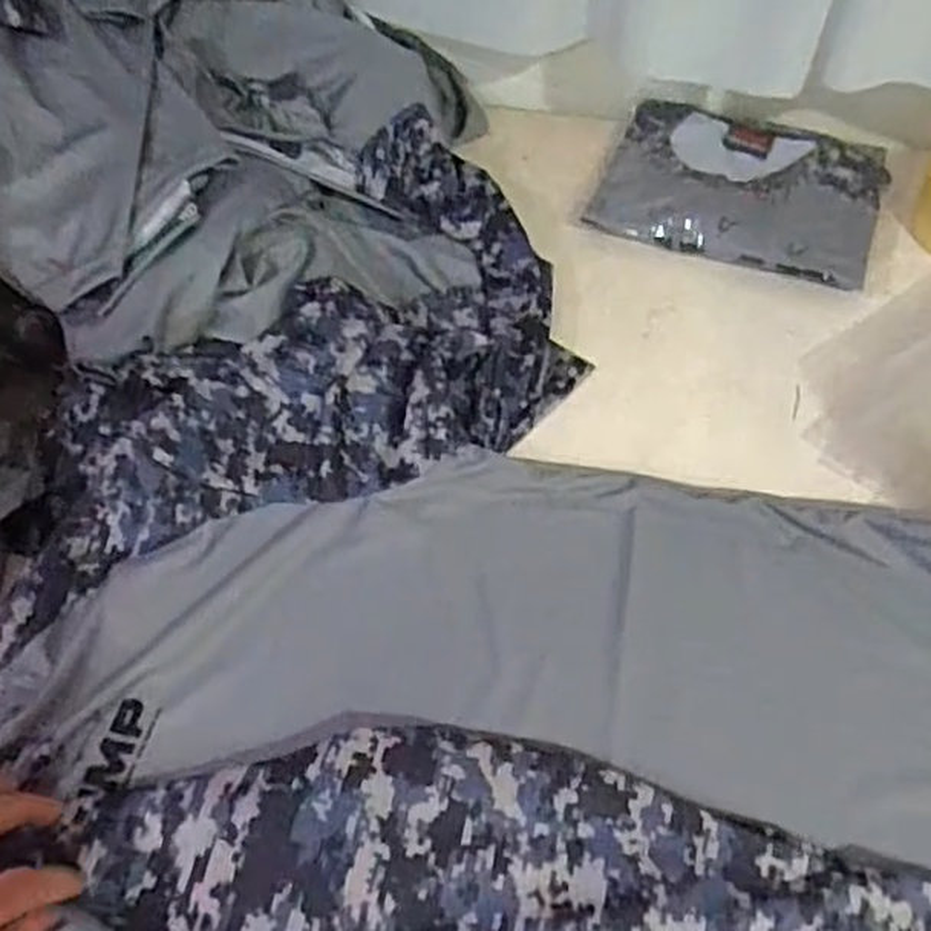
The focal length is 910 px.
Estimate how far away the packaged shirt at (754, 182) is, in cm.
75.8
